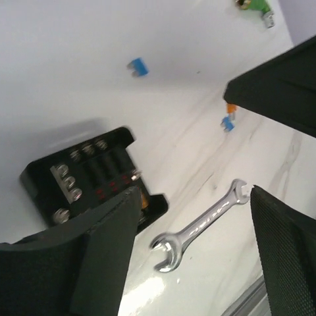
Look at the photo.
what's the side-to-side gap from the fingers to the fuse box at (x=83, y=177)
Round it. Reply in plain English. 3 inches left to line up with the fuse box at (x=83, y=177).
